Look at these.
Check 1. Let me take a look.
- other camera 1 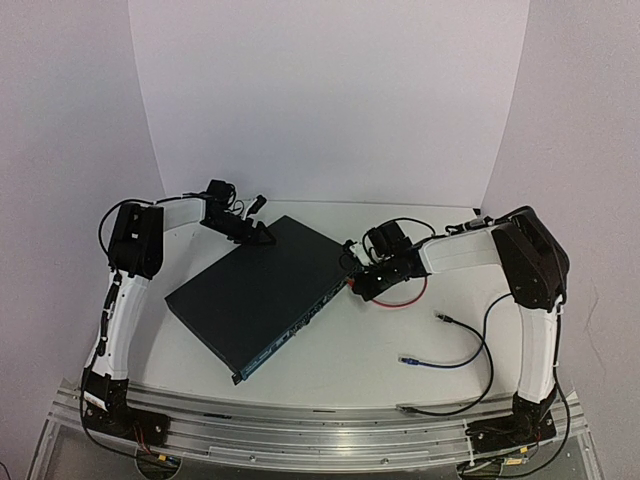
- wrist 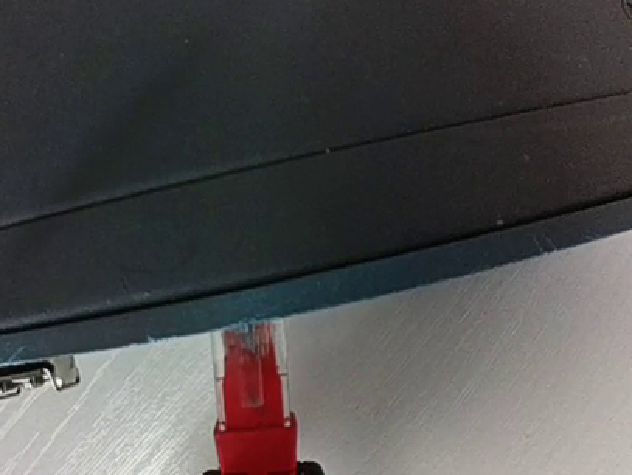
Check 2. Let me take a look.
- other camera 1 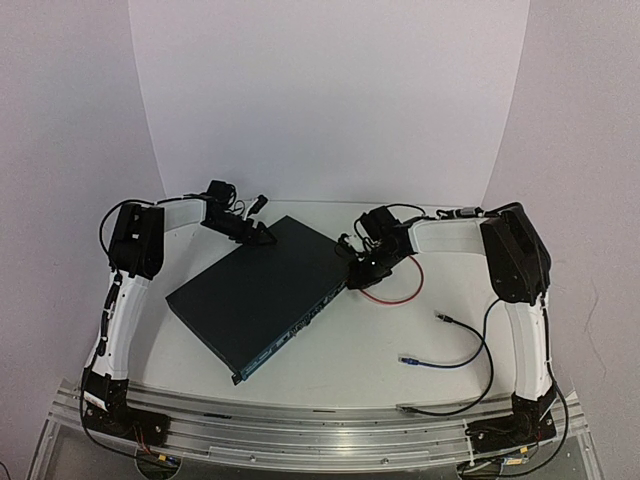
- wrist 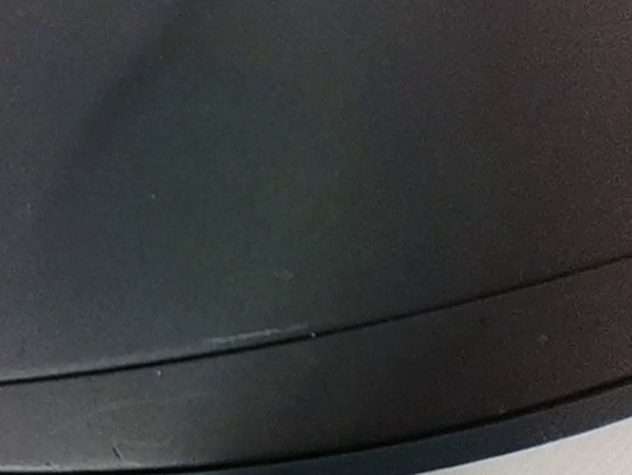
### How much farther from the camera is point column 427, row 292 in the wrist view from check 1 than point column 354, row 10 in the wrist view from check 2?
4.9 cm

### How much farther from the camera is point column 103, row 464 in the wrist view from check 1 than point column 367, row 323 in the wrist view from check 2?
4.3 cm

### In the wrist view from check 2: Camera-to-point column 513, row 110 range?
6.2 cm

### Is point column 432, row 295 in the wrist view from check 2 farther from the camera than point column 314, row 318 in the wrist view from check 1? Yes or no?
no

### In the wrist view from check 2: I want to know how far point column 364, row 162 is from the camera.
6.4 cm

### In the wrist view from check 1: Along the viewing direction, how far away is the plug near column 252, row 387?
8.2 cm

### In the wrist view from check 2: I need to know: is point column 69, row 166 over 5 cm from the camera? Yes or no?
yes

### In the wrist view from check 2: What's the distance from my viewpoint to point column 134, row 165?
6.8 cm

